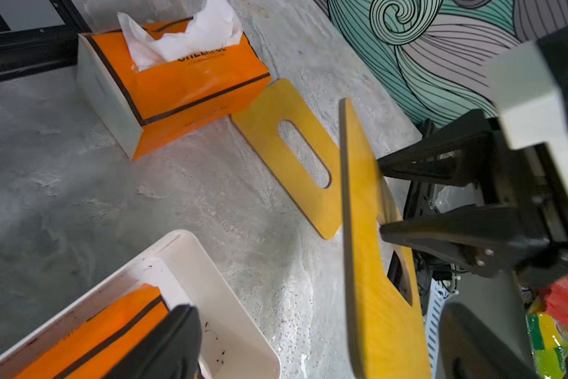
Relative to the end effector, the tissue paper pack located at (152,105) falls on the left.
The tissue paper pack located at (152,105) lies at roughly 24 cm from the camera.
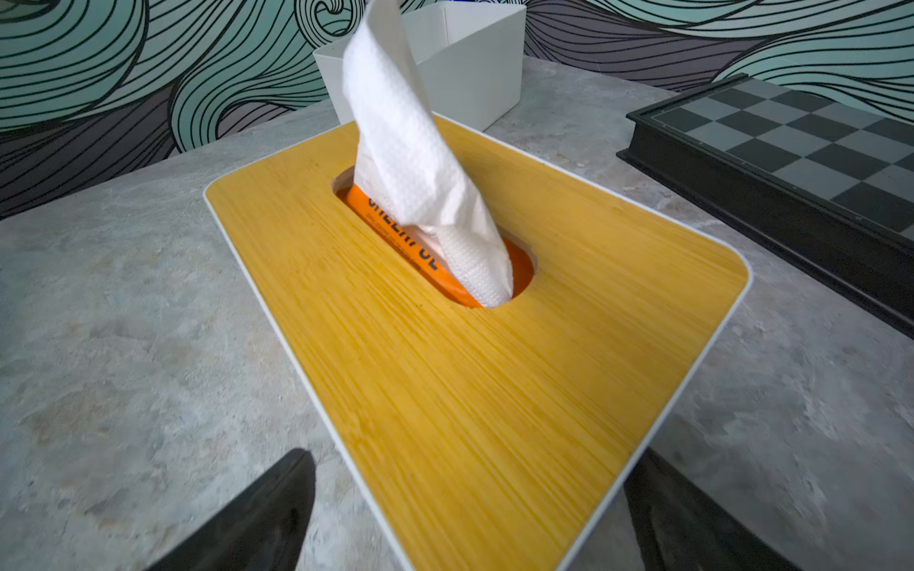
Relative to the end effector, the tissue falls on the left.
The tissue lies at roughly 8 cm from the camera.
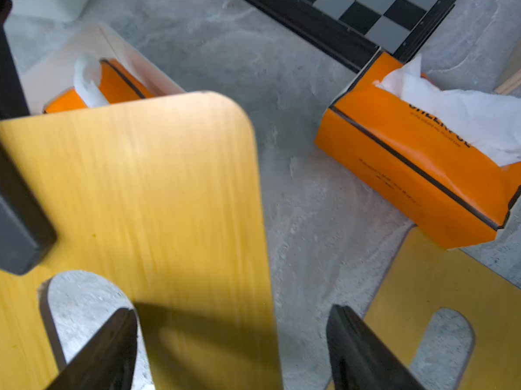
Relative to the end effector, the white tissue located at (501,123) falls on the right.
The white tissue located at (501,123) lies at roughly 21 cm from the camera.
